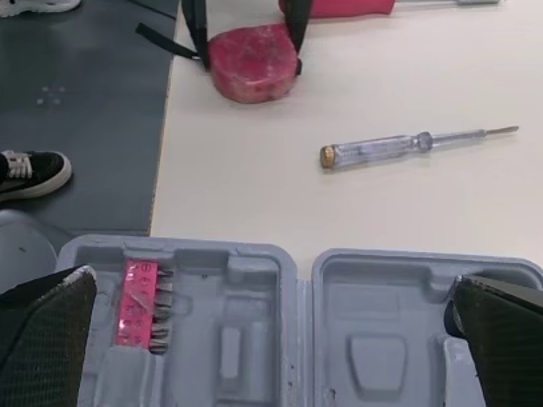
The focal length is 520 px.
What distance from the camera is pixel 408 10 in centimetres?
41.9

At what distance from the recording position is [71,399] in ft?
0.264

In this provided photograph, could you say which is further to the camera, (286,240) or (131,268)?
(286,240)

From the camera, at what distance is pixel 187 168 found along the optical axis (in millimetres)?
321

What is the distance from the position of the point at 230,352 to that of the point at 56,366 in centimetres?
17.3

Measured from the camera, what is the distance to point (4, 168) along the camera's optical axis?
41.48 inches

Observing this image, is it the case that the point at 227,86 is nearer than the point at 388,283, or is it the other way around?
the point at 388,283

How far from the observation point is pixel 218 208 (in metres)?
0.303

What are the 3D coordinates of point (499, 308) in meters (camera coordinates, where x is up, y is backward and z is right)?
(-0.017, -0.086, 0.037)

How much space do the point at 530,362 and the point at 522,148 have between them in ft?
0.985

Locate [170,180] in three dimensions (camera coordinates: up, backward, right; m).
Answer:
(0.013, -0.315, -0.062)

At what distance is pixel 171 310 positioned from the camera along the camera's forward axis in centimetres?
25.7

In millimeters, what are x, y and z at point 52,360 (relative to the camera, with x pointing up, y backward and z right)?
(-23, -73, -32)

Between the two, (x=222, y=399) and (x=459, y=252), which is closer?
(x=222, y=399)

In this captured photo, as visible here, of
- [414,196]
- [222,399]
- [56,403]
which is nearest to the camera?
[56,403]

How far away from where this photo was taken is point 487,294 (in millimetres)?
90

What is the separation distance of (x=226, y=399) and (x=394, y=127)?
0.678 ft

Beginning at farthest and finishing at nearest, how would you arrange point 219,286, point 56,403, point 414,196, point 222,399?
point 414,196 → point 219,286 → point 222,399 → point 56,403

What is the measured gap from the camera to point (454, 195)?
1.045 ft

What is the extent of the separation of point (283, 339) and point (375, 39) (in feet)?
0.825

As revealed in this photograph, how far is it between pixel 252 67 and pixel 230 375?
20.7 centimetres

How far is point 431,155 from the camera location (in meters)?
0.335

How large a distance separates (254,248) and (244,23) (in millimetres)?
211
